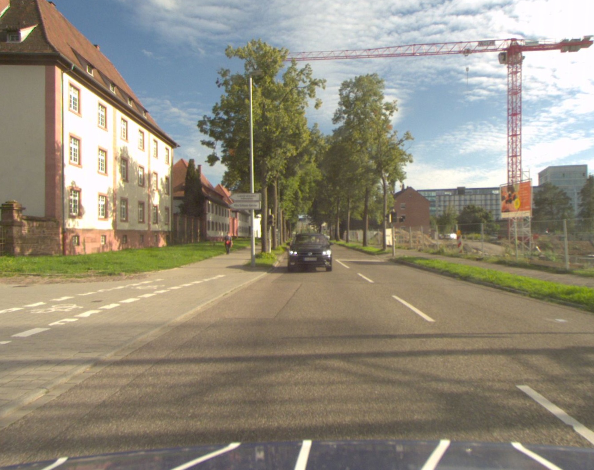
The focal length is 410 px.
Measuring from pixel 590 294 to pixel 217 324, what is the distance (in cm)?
875

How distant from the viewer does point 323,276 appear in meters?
15.9

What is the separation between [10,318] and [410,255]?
2400cm

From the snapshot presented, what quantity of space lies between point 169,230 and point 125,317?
1526 inches

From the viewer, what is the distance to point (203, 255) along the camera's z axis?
998 inches

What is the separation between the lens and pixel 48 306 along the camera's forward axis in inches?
357

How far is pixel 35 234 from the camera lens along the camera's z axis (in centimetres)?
2195

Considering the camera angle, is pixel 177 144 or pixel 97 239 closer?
pixel 97 239

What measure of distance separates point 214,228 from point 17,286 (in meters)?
56.1

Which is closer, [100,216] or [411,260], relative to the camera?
[411,260]

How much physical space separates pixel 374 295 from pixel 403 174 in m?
28.8

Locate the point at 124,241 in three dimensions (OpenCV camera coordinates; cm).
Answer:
(-1389, 50, 3332)

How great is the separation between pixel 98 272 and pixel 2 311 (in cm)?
795

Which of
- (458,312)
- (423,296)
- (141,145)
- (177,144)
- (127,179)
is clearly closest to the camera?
(458,312)

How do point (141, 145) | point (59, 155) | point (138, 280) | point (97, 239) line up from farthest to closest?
point (141, 145) → point (97, 239) → point (59, 155) → point (138, 280)

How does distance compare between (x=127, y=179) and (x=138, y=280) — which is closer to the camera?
(x=138, y=280)

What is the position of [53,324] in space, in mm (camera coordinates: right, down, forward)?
(-4335, 1593, 7401)

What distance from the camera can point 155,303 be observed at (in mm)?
9441

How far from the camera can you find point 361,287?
1250 cm

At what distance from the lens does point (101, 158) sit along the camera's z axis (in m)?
29.9

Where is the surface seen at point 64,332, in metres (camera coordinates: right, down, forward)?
(-3.84, 1.61, 6.83)

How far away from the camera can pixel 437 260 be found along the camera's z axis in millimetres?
22617

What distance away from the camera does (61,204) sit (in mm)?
24586
